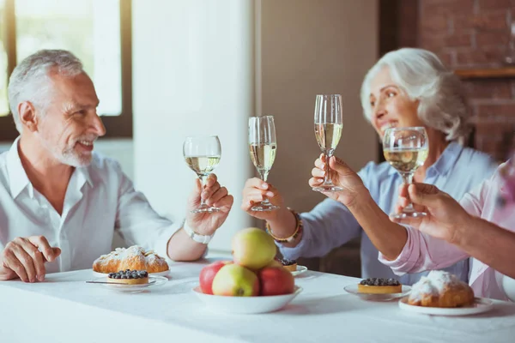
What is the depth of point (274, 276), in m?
1.330
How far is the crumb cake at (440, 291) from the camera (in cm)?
131.2
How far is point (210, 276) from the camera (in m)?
1.349
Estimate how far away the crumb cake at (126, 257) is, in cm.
177.5
